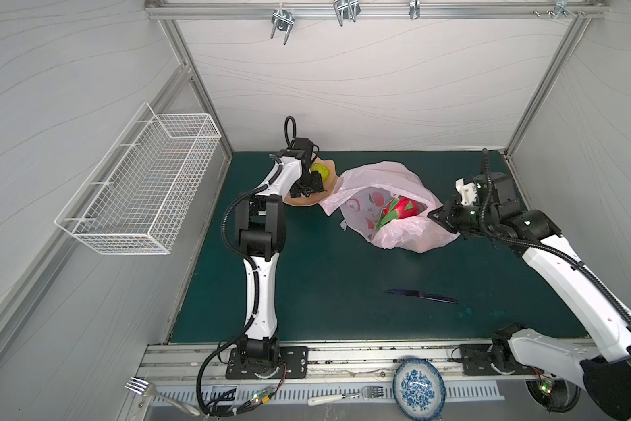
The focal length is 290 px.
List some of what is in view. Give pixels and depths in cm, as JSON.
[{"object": "white handled fork", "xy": [367, 391], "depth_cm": 71.4}, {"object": "blue white patterned plate", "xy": [419, 387], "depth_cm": 71.2}, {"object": "dark purple knife", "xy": [410, 292], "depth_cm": 87.3}, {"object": "white wire basket", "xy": [169, 155], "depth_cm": 78.7}]
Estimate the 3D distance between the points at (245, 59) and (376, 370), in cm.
98.5
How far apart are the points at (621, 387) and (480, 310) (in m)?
0.45
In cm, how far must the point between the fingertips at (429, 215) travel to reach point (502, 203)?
22.2
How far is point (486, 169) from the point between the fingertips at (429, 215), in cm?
22.9
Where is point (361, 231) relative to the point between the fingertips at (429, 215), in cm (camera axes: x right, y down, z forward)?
-17.6, 6.9, 14.6
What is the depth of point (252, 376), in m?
0.73
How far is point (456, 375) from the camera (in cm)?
74.6
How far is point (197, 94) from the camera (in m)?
1.02
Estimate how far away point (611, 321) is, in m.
0.42
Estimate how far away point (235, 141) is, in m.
1.23
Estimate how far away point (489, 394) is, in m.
0.71
